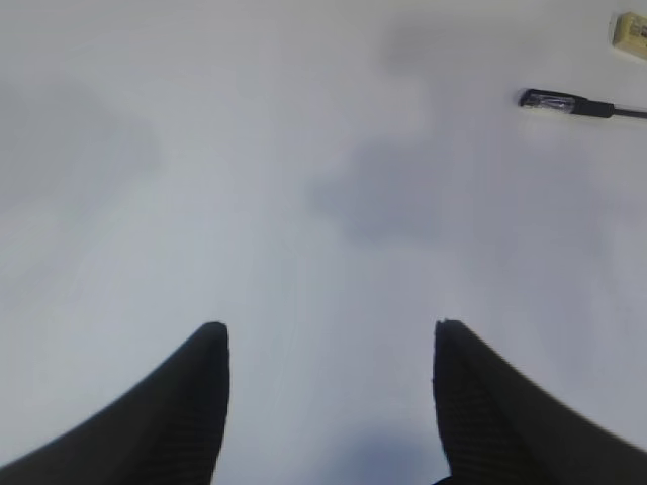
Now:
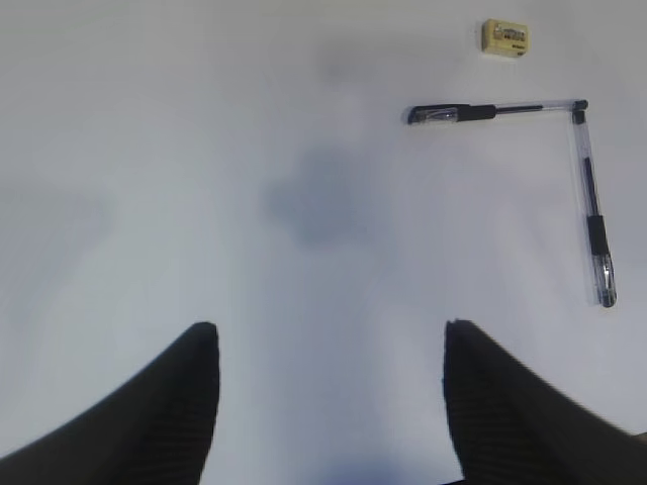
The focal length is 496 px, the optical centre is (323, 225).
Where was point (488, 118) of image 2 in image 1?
[604, 117]
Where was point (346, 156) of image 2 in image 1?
[448, 127]
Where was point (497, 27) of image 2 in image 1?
[637, 22]
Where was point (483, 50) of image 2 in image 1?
[614, 44]
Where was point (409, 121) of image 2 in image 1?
[521, 104]
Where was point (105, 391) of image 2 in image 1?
[173, 307]
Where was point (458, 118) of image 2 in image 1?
[572, 111]
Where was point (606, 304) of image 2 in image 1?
out of view
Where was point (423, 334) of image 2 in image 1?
[486, 324]
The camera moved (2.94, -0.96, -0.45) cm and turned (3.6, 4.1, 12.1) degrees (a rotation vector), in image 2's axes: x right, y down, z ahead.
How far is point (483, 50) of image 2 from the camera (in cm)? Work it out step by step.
In image 1: (614, 44)
Lens distortion: small
With the camera's turn undone = (614, 44) rotated by (-3.6, -4.1, -12.1) degrees = (524, 34)
Parallax in x = 524 − 483 = 41 px
Pixels from centre = 524 − 323 = 201 px
Depth = (focal length × move right − pixels from centre × move ahead) ÷ parallax = (496 × 2.94 − 201 × (-0.45)) ÷ 41 = (1458.24 − (-90.45)) ÷ 41 = 1548.69 ÷ 41 = 37.8 cm
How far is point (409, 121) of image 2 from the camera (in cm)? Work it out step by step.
In image 1: (521, 104)
Lens distortion: small
With the camera's turn undone = (521, 104) rotated by (-3.6, -4.1, -12.1) degrees = (453, 105)
Parallax in x = 453 − 409 = 44 px
Pixels from centre = 453 − 323 = 130 px
Depth = (focal length × move right − pixels from centre × move ahead) ÷ parallax = (496 × 2.94 − 130 × (-0.45)) ÷ 44 = (1458.24 − (-58.5)) ÷ 44 = 1516.74 ÷ 44 = 34.5 cm
